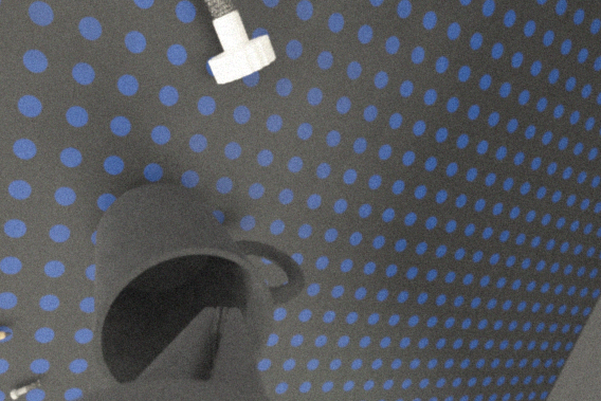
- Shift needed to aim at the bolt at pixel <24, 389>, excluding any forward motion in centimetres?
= left 14.6, then down 9.8
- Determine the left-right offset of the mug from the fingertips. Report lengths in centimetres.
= left 4.4
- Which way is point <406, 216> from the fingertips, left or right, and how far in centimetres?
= right 14.7
